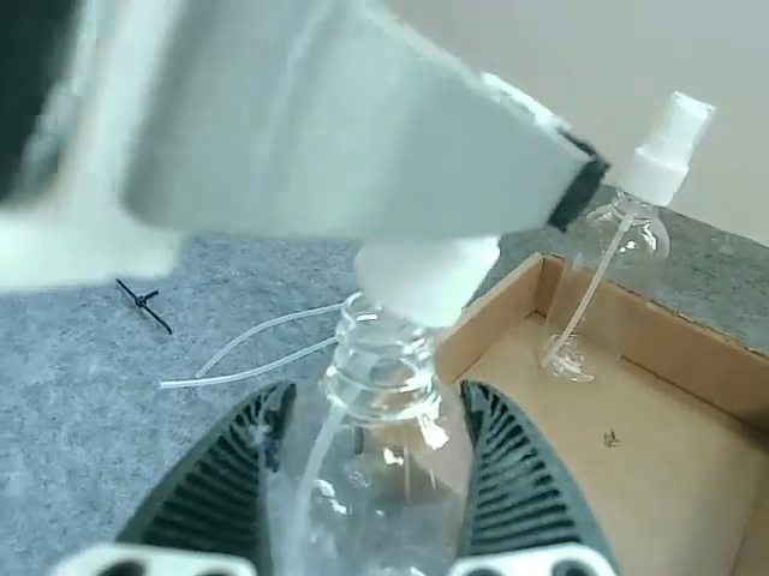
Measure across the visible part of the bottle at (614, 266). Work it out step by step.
True size ≈ 14.6 cm
Endpoints: (563, 377), (692, 98)
Size in pixels = √((692 - 563)² + (377 - 98)²) = 307 px
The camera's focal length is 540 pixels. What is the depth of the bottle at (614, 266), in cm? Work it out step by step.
Distance from the camera = focal length · true size / size in pixels = 540 · 14.6 / 307 = 25.7 cm
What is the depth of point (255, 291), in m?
0.33
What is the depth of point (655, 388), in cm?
29.1
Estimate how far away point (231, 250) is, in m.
0.36
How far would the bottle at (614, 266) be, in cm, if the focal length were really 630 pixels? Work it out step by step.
Distance from the camera = focal length · true size / size in pixels = 630 · 14.6 / 307 = 30.0 cm
